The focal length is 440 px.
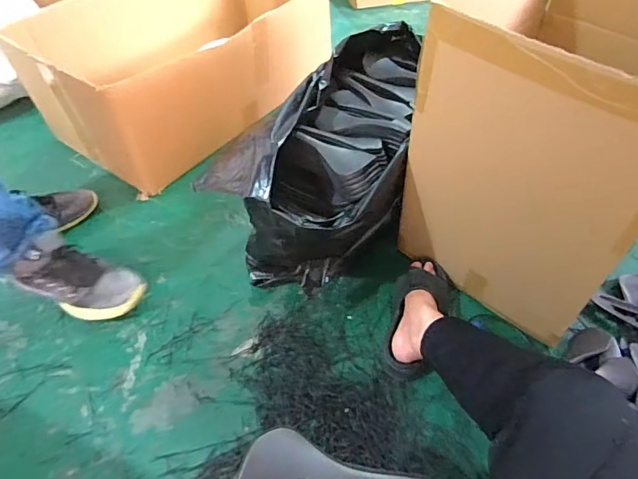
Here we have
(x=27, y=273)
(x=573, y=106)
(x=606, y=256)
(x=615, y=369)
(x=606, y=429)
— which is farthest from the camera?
(x=27, y=273)

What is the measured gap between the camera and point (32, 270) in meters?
0.921

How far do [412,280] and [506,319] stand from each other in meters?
0.221

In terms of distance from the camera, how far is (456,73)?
24.45 inches

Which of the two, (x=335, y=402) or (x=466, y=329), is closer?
(x=466, y=329)

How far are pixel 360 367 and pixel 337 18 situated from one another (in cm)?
141.3

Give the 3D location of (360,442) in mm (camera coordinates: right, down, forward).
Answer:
(79, 347, 804)

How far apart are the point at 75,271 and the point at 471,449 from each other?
0.802 metres

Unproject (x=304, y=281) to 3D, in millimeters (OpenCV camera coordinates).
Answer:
(-21, 75, 863)

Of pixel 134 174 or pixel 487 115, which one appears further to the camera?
pixel 134 174

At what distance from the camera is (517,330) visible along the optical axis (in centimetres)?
86.3

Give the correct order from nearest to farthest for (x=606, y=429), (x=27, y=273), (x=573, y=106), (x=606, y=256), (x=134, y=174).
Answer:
1. (x=606, y=429)
2. (x=573, y=106)
3. (x=606, y=256)
4. (x=27, y=273)
5. (x=134, y=174)

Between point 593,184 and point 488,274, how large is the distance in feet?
1.058

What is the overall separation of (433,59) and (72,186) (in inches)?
39.05

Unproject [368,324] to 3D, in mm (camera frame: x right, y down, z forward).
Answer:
(110, 176, 951)

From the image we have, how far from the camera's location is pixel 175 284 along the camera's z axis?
1.039 m

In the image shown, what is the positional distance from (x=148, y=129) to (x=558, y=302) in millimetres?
973

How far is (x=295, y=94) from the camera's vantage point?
33.93 inches

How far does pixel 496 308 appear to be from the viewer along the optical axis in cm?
90.6

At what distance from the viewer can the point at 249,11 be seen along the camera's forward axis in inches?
61.26

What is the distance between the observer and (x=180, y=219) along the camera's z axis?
1.132 meters

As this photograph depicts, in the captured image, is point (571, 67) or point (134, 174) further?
point (134, 174)

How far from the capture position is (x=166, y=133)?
1123mm
